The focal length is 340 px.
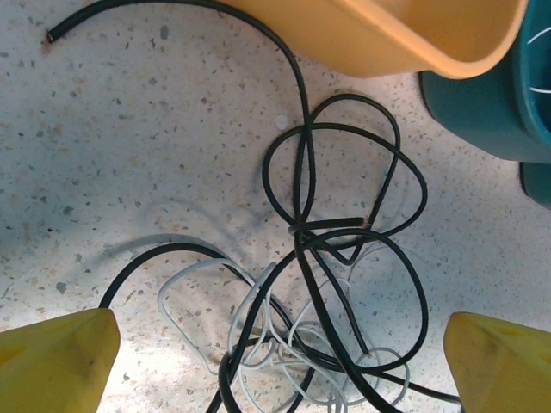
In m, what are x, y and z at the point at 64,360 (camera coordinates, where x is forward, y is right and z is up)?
(0.072, -0.046, -0.033)

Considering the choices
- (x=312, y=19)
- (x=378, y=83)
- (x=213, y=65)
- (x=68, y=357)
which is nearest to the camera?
(x=68, y=357)

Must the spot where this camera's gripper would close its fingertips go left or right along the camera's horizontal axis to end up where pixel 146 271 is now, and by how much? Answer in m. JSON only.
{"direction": "left", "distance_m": 0.055}

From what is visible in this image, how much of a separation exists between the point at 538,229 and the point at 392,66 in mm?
305

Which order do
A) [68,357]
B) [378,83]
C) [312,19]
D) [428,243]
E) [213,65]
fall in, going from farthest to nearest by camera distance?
1. [428,243]
2. [378,83]
3. [213,65]
4. [312,19]
5. [68,357]

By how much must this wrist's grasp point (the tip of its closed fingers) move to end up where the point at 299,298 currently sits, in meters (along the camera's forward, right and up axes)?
(0.089, 0.012, -0.016)

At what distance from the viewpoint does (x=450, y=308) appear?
0.871 feet

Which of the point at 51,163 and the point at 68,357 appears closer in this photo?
the point at 68,357

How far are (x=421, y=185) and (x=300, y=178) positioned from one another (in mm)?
90

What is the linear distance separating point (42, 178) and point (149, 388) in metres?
0.097

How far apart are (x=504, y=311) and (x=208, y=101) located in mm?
336

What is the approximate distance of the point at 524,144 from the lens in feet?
0.628

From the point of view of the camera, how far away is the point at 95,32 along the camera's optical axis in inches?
4.70

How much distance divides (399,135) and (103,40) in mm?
155

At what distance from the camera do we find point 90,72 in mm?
120

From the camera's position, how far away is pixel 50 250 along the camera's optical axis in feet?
0.392

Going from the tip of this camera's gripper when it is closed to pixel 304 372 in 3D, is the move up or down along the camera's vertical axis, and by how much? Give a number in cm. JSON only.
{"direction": "down", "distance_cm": 6.1}

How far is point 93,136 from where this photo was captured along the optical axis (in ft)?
0.403

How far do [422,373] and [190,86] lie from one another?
0.259 metres

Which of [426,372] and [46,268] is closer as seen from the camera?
[46,268]

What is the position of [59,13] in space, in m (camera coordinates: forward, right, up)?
(0.113, -0.074, 0.066)

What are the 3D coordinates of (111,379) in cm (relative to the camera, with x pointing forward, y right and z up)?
(13.6, -6.7, -7.1)

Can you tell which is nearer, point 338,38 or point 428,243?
point 338,38

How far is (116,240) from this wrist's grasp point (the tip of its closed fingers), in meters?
0.077

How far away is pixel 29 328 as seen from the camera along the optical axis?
7.7cm

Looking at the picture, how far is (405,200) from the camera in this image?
22.0 centimetres

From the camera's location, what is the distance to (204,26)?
0.458ft
